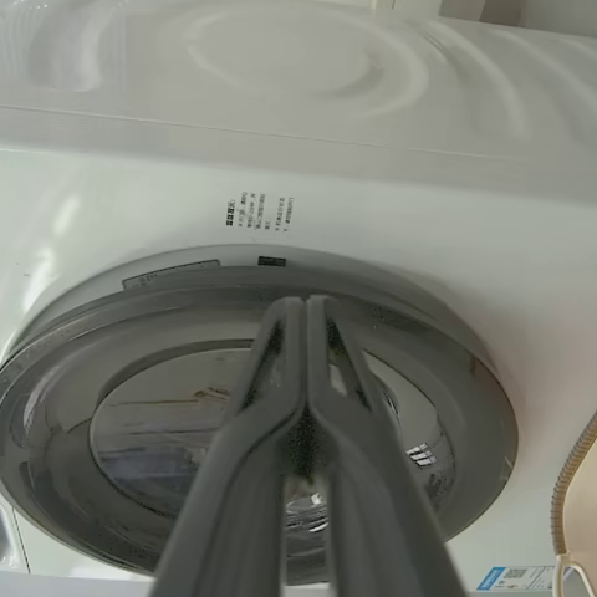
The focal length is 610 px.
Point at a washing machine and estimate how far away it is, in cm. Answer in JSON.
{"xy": [91, 159], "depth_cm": 41.1}
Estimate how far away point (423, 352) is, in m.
0.469
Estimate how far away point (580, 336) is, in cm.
51.9
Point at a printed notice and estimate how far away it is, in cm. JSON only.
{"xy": [256, 209], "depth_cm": 42.7}
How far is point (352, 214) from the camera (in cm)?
43.3
